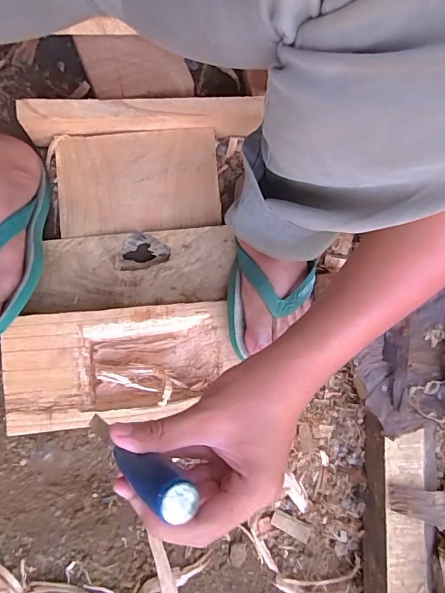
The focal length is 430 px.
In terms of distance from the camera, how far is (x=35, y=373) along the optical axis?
17.03 inches

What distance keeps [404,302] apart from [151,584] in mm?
386

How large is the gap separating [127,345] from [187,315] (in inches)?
2.93

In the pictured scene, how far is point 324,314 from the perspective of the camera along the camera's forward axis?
29.2 cm

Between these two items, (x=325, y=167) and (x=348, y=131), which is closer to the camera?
(x=348, y=131)

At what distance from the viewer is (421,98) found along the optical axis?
0.142 metres

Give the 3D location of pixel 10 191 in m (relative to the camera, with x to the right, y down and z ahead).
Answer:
(-0.224, -0.111, 0.456)

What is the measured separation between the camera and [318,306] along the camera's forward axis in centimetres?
30.3

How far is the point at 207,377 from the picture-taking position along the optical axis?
462 millimetres

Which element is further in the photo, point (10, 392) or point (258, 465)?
point (10, 392)

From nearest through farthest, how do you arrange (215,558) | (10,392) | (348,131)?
(348,131) < (10,392) < (215,558)

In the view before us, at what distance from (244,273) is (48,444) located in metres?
0.281

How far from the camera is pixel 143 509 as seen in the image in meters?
0.247

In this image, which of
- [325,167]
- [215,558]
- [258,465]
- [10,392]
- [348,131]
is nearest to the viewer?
[348,131]

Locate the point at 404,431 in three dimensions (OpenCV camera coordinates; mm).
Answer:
(178, 132, 421)

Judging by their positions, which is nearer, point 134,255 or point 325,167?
point 325,167

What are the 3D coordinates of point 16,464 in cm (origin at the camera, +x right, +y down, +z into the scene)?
(-22.0, 17.9, 45.9)

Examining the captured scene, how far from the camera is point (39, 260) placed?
456mm

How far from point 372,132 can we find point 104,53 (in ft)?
1.546

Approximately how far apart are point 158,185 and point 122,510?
370 millimetres

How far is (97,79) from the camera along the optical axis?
522mm

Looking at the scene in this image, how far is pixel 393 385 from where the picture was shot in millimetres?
434

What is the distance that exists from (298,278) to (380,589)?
0.325 meters
